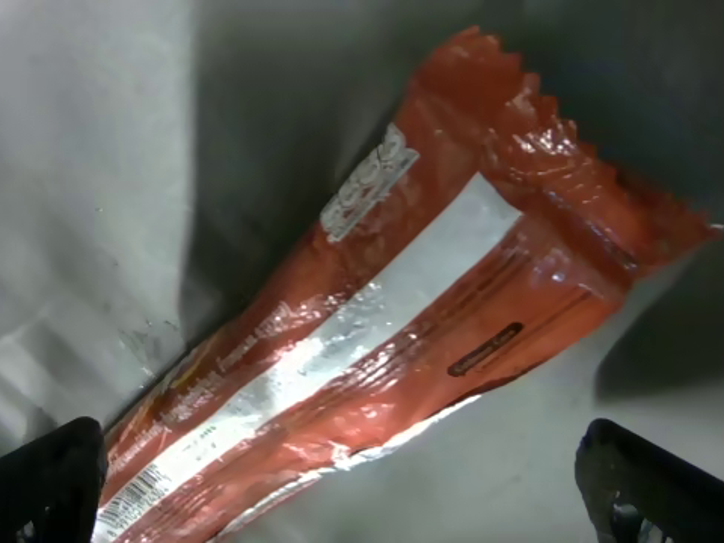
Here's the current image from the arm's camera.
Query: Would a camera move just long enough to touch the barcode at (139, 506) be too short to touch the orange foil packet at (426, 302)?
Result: no
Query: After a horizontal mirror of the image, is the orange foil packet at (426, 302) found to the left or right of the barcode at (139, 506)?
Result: left
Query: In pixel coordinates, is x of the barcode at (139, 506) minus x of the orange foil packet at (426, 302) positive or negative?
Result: negative
